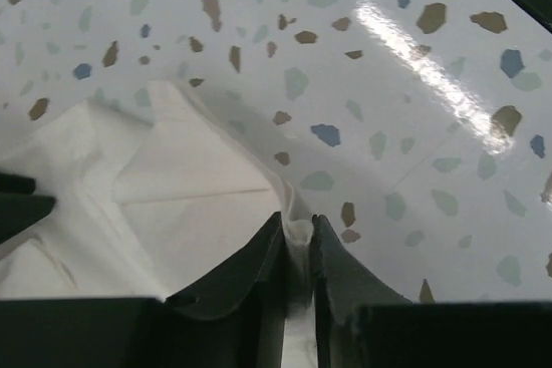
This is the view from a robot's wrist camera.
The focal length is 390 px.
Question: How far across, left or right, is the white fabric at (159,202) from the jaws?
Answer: 93 mm to the left

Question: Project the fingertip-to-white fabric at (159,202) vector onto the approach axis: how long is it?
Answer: about 61 mm

